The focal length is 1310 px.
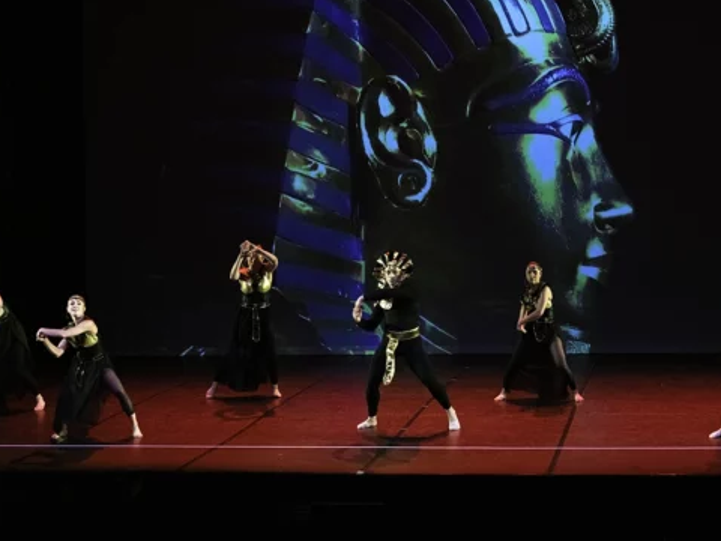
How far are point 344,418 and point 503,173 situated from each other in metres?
4.40

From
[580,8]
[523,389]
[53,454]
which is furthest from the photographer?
[580,8]

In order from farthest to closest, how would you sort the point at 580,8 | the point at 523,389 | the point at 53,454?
the point at 580,8 → the point at 523,389 → the point at 53,454

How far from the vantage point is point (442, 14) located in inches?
523

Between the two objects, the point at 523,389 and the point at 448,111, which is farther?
the point at 448,111

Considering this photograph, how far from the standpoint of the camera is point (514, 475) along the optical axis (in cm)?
745

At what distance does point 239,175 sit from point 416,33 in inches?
93.5

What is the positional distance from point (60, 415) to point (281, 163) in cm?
531

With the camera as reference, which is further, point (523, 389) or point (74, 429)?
point (523, 389)

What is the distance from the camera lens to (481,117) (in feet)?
43.8

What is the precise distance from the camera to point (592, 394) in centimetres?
1090

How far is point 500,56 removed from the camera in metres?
13.2

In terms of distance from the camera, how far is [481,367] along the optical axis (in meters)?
12.9

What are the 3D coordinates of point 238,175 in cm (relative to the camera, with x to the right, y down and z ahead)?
(-129, -101, 1382)

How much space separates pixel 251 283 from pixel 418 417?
201 centimetres

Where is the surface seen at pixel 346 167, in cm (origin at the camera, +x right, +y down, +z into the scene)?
(-15, -107, 1364)

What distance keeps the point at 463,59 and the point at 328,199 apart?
6.58 feet

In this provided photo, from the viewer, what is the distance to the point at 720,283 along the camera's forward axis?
13200mm

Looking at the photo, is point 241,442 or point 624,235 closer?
point 241,442

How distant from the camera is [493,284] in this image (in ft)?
44.5

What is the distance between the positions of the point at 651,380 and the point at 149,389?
4491mm

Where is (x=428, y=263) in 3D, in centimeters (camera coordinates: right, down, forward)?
(72, -7, 1364)

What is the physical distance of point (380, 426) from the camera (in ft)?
31.1
